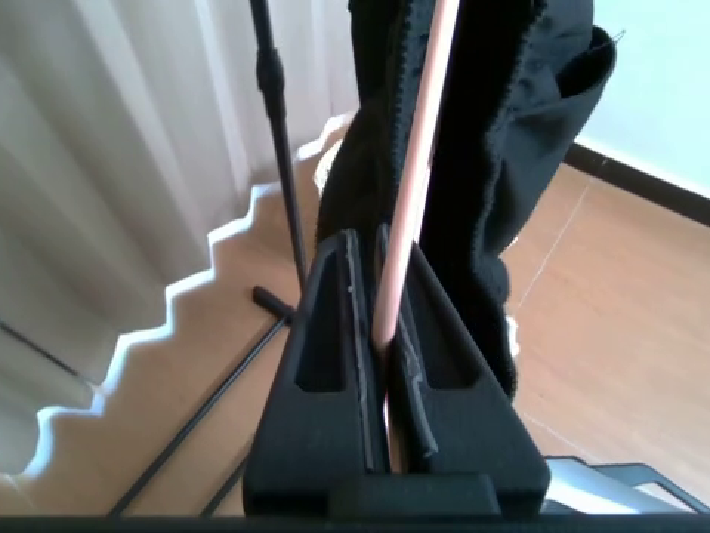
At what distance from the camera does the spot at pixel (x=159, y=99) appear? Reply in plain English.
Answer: The depth of the spot at pixel (x=159, y=99) is 1.0m.
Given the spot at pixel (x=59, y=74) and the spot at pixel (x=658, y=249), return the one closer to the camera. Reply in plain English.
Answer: The nearer to the camera, of the spot at pixel (x=59, y=74) and the spot at pixel (x=658, y=249), is the spot at pixel (x=59, y=74).
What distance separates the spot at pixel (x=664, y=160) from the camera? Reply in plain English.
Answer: From the lens, the spot at pixel (x=664, y=160) is about 1.4m away.
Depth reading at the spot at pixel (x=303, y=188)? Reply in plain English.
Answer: The distance from the camera to the spot at pixel (x=303, y=188) is 1.6m.
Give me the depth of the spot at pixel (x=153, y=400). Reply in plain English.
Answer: Along the camera's viewing axis, the spot at pixel (x=153, y=400) is 1.2m out.
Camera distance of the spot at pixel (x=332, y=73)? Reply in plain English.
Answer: The camera sees the spot at pixel (x=332, y=73) at a depth of 1.5m.
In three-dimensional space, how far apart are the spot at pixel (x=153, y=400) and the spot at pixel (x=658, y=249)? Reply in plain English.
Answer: As the crow flies, the spot at pixel (x=153, y=400) to the spot at pixel (x=658, y=249) is 1.5m.
